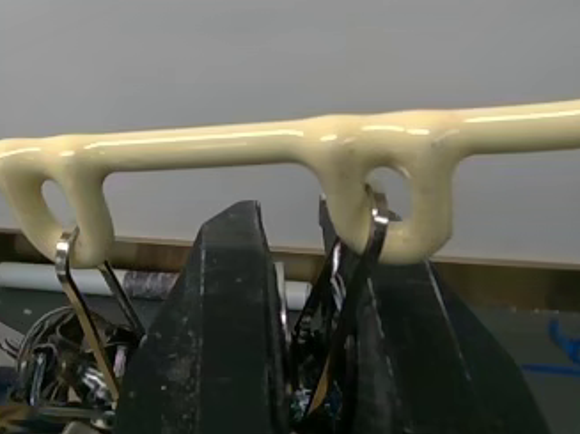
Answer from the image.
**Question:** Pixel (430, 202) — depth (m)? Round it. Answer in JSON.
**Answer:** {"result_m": 0.07}

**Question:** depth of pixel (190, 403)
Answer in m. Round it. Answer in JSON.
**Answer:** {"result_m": 0.06}

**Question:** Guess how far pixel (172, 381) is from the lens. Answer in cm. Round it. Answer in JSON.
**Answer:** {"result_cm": 6}

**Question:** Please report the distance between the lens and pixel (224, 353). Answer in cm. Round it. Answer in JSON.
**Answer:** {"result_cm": 7}

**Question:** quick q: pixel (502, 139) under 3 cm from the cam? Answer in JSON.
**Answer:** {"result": false}

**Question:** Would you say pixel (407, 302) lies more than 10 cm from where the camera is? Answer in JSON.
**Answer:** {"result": false}

